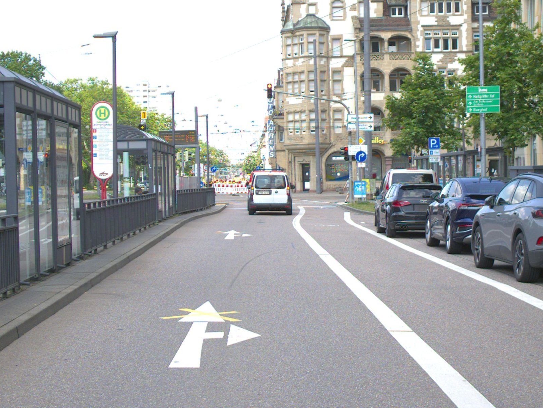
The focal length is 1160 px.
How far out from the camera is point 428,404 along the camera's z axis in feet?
25.9

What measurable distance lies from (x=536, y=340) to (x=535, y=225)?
5.90 meters

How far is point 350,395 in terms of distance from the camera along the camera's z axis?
8174mm

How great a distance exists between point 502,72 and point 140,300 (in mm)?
28198

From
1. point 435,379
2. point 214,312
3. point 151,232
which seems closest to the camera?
point 435,379

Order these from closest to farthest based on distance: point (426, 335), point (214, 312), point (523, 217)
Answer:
point (426, 335) < point (214, 312) < point (523, 217)

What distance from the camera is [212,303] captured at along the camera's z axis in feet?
46.2

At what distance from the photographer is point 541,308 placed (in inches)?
542

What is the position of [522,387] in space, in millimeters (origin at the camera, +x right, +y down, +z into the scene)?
(1851, 1337, 8579)

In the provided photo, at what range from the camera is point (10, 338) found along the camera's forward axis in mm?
10289

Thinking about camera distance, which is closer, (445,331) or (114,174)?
(445,331)

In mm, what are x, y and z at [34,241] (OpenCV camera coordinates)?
(-3019, 477, 14822)

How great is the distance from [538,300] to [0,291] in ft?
21.8

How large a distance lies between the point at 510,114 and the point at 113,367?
31052mm

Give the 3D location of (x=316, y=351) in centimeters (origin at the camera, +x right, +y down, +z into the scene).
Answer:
(40, 129, 1029)

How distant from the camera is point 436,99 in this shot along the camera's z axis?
56775mm

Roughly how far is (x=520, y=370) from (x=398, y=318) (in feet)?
11.3

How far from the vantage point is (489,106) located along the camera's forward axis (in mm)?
35232

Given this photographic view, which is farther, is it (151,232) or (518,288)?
(151,232)

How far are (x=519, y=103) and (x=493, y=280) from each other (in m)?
22.9

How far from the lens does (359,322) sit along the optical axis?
12358 mm

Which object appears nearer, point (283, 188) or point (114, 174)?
point (114, 174)

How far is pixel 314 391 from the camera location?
27.5 feet
